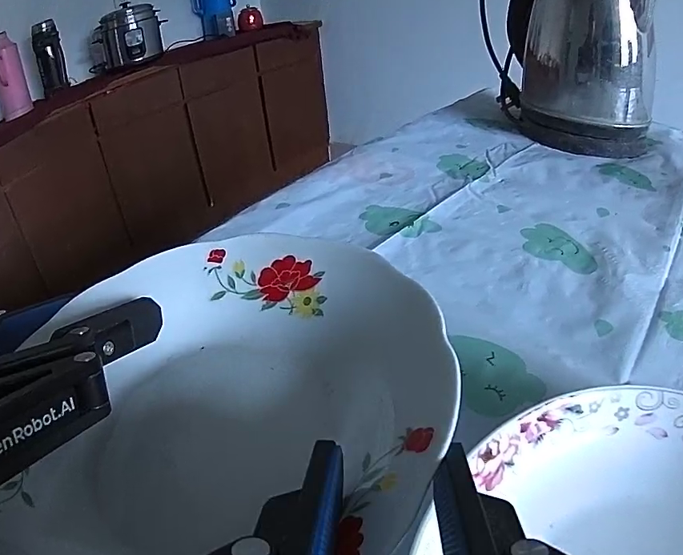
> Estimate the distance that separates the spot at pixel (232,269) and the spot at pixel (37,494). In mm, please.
118 mm.
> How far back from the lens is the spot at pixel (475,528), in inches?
3.0 in.
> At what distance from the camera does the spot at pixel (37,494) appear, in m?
0.133 m.
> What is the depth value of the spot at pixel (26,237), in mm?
1491 mm.
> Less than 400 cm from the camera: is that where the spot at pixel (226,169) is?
Yes.
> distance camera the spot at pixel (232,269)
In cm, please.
20.1 cm.
